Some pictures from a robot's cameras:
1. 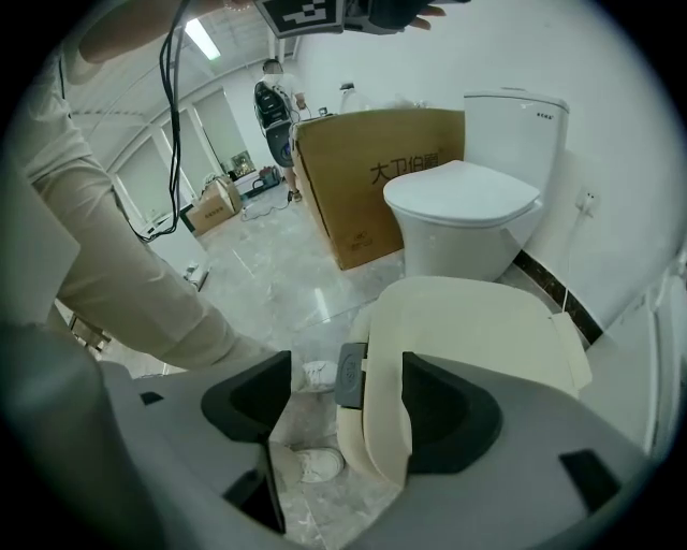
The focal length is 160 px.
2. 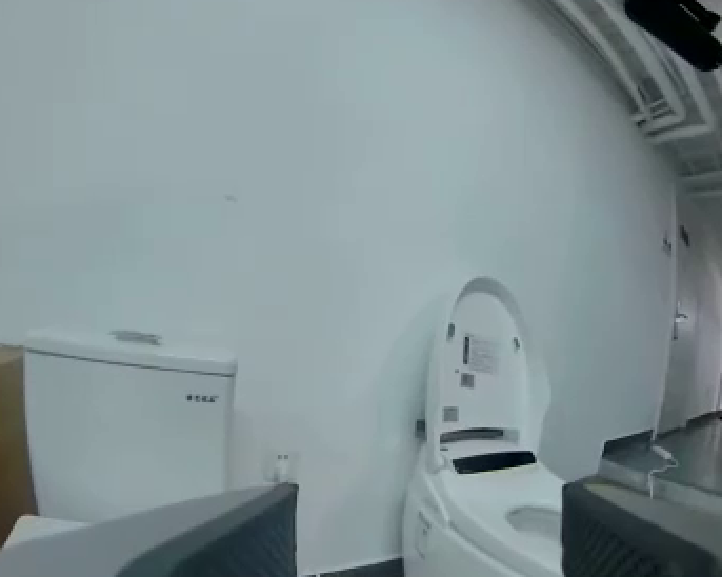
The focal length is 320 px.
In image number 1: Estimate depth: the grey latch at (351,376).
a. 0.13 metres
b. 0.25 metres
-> a. 0.13 metres
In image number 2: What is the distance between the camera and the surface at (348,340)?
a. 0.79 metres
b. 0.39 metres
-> a. 0.79 metres
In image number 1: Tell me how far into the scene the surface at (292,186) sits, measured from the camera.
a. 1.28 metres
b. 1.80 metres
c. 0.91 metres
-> b. 1.80 metres
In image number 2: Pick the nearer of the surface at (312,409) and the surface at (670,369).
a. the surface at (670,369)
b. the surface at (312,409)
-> b. the surface at (312,409)
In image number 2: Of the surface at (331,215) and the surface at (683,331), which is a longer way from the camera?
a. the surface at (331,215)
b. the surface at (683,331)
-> b. the surface at (683,331)
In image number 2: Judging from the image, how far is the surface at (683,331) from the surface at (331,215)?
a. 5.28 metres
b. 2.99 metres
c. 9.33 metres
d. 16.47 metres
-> b. 2.99 metres
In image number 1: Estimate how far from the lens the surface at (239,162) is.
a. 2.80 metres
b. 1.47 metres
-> a. 2.80 metres
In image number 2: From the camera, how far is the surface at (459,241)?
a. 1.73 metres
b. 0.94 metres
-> b. 0.94 metres
